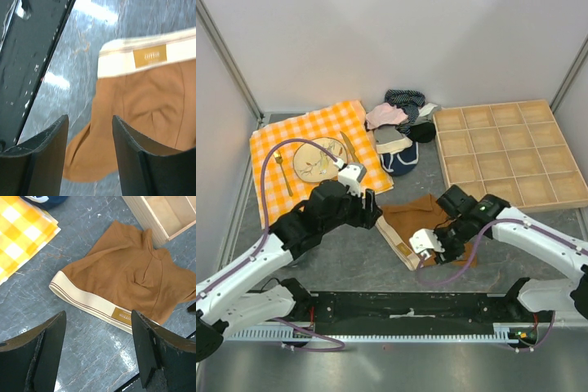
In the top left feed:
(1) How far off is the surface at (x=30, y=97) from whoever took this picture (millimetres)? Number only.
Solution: 235
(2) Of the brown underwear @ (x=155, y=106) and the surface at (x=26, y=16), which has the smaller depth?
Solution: surface at (x=26, y=16)
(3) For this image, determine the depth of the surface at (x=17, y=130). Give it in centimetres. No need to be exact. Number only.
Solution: 24
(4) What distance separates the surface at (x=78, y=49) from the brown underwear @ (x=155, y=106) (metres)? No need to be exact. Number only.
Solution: 0.14
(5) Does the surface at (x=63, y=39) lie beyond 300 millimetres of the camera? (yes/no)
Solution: No
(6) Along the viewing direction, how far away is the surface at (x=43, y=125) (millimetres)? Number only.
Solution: 247
